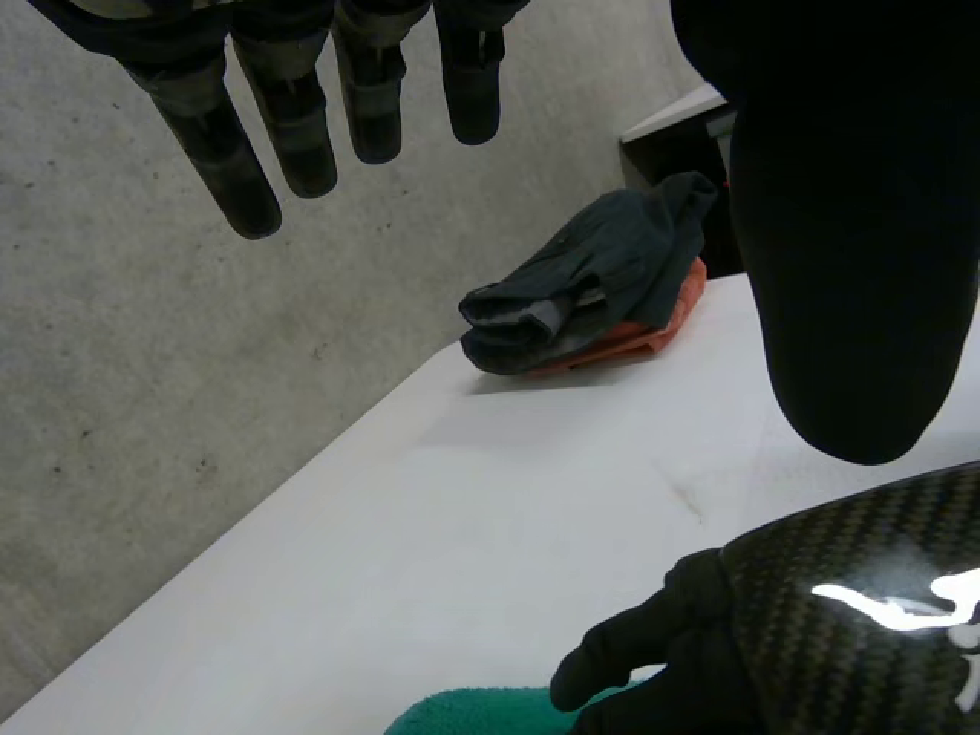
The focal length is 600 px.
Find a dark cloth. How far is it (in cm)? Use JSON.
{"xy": [614, 267], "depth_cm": 53.5}
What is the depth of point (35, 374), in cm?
54.3
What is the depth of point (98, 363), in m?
0.584
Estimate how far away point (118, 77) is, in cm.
63.4
